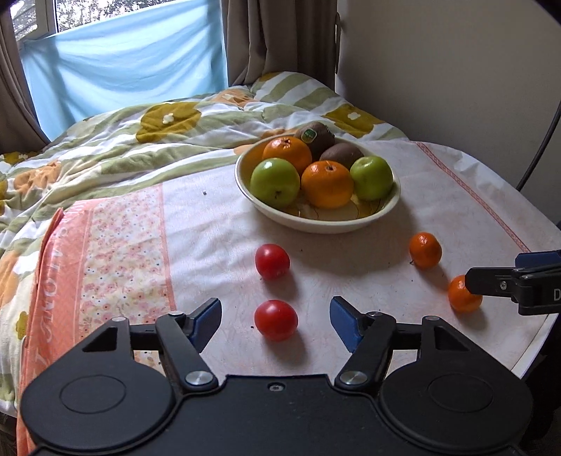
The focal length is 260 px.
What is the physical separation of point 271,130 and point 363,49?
2.518 ft

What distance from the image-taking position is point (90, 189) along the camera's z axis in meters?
0.632

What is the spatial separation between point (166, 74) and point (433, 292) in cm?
152.7

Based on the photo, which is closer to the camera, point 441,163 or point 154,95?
point 441,163

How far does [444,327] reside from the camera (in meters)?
0.084

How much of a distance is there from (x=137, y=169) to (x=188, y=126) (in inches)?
9.17

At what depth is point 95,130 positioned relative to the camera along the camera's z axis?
2.800ft

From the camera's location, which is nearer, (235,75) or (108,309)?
(108,309)

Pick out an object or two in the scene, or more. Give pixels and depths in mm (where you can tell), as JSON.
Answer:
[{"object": "white cloth", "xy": [403, 210], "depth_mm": 303}, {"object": "cream bowl", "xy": [315, 221]}]

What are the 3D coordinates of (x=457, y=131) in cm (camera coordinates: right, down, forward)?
(67.2, -41.9, 73.5)

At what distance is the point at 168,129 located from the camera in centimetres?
79.5

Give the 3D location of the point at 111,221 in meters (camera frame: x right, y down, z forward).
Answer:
(-0.211, -0.029, 0.287)

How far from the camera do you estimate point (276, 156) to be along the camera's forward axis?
293 mm

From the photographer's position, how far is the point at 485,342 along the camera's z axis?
0.597 ft

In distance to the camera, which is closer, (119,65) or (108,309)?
(108,309)

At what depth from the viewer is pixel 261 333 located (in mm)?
191

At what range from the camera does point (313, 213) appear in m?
0.286

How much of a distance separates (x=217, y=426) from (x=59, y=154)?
4.174 ft
